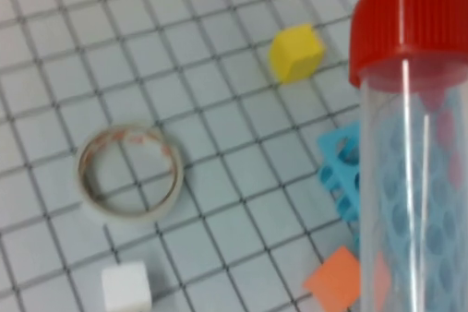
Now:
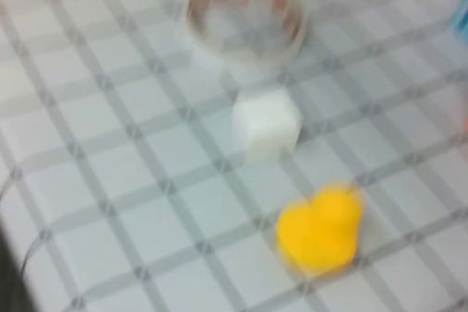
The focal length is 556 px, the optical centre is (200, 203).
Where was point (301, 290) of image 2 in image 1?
out of view
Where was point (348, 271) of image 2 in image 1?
out of view
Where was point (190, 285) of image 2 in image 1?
out of view
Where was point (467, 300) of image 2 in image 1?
out of view
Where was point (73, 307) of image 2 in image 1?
out of view
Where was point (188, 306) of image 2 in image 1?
out of view
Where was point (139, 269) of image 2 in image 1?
out of view
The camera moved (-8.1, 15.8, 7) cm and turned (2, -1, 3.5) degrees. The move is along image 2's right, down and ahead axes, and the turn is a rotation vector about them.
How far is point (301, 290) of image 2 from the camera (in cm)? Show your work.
Match in image 1: out of view, so can't triangulate
Depth ≈ 34.6 cm
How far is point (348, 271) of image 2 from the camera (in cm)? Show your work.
Match in image 1: out of view, so can't triangulate
Depth ≈ 35.4 cm
